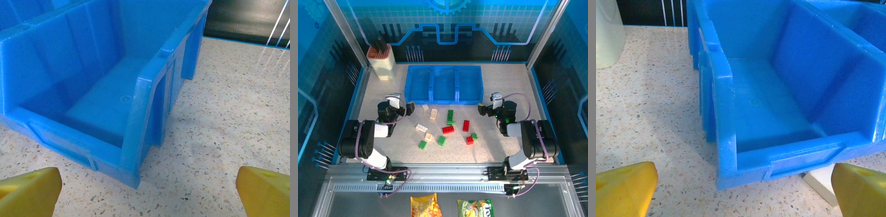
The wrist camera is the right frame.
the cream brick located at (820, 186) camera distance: 171 mm
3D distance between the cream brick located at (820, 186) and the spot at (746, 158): 94 mm
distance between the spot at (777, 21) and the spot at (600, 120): 278 mm
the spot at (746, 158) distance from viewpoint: 129 mm
